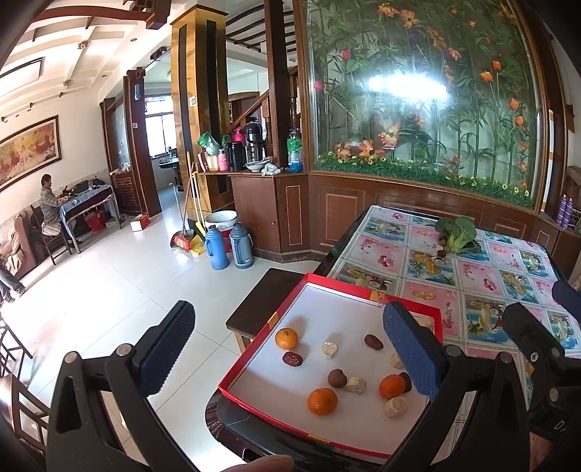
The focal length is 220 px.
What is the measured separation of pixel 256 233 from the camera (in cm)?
177.8

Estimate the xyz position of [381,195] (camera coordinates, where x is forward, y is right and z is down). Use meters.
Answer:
(1.316, 0.596, -0.281)

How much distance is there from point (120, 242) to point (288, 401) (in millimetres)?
2992

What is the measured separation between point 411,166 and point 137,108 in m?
3.52

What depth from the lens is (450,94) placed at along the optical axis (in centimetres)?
86.6

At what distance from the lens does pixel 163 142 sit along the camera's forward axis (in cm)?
407.5

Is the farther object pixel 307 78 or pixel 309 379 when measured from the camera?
pixel 307 78

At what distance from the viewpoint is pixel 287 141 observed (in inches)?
56.43

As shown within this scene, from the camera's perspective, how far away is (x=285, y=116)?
1473 millimetres

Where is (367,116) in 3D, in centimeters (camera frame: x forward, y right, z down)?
(120.5, 50.4, -78.0)

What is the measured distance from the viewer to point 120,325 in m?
1.16

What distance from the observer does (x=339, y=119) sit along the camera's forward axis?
4.279ft

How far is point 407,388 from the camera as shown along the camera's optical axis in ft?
0.68

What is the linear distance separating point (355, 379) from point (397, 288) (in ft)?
0.78

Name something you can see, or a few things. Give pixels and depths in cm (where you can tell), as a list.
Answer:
- bok choy (458, 232): 46.3 cm
- red tray (254, 349): 27.4 cm
- dark stool (261, 305): 74.0 cm
- brown longan (337, 378): 22.7 cm
- person (48, 200)

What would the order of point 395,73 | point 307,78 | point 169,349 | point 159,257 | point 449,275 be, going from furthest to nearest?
point 159,257 > point 307,78 > point 395,73 > point 449,275 > point 169,349

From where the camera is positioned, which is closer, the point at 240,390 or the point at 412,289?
the point at 240,390

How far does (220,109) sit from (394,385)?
7.386 feet
